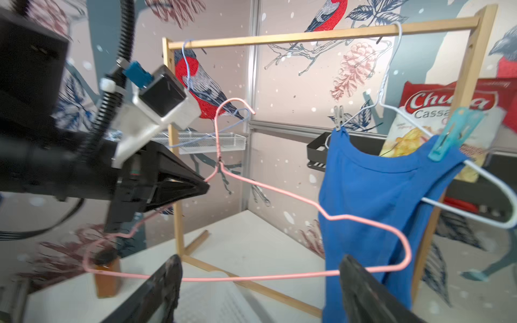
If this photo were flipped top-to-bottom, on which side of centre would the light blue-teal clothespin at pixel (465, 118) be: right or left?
right
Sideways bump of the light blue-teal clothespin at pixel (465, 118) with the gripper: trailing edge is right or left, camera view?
left
